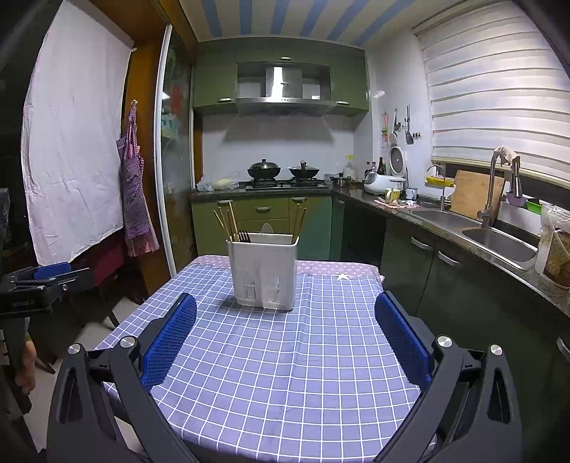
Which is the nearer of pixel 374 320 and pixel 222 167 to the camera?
pixel 374 320

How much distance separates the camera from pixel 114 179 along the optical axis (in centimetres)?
106.6

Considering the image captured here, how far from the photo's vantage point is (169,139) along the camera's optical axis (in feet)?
4.43

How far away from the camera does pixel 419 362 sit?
60 millimetres

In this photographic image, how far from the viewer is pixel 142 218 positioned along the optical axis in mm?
1213

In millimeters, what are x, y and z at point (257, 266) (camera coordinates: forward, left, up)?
(442, 53, -63)

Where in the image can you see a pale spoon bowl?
[267, 228]

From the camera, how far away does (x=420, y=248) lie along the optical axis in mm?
806

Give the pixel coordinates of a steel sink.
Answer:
(498, 245)

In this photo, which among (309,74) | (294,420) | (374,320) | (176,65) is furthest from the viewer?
(309,74)

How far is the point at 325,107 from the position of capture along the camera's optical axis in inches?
72.66

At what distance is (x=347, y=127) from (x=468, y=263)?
220.9cm

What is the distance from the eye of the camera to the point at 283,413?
0.755ft

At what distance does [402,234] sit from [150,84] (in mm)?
1790

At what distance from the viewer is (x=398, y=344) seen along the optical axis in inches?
3.14

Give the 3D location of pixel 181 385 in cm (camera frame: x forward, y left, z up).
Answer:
(26.2, 16.2, -23.9)

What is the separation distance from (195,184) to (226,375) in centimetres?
201.2

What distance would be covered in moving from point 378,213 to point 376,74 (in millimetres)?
1707

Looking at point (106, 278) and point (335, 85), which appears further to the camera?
point (335, 85)
